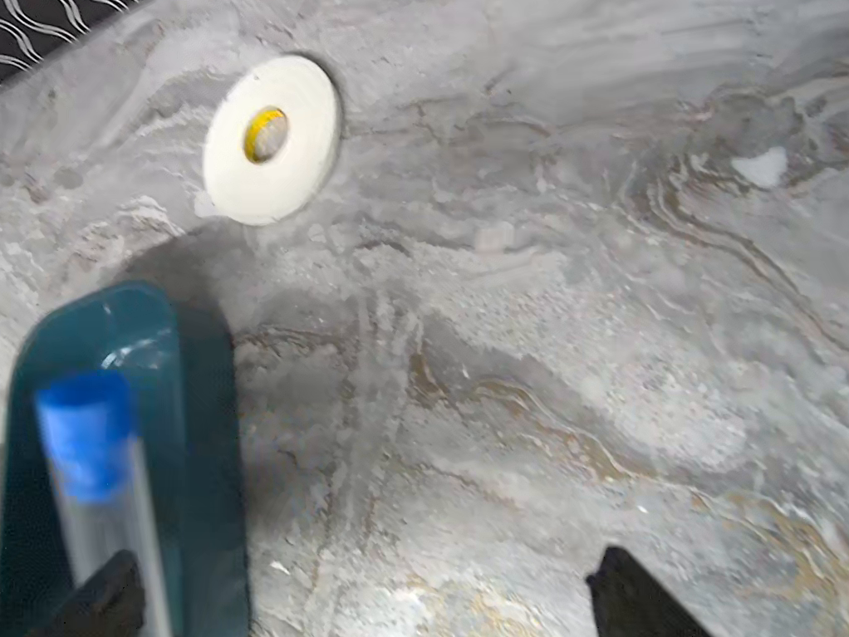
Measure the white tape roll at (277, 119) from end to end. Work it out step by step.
Physical span ~ 12.1 cm
Opposite edges: (240, 222), (305, 58)
Span in pixels = sqrt((305 - 240)**2 + (222 - 58)**2) = 176 px
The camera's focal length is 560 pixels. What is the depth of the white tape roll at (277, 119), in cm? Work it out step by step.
Distance = focal length * physical span / span in pixels = 560 * 12.1 / 176 = 38.5 cm
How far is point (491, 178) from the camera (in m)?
0.329
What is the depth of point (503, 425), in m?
0.294
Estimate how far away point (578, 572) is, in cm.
26.3
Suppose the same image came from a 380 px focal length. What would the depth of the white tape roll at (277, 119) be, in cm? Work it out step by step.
Distance = focal length * physical span / span in pixels = 380 * 12.1 / 176 = 26.1 cm
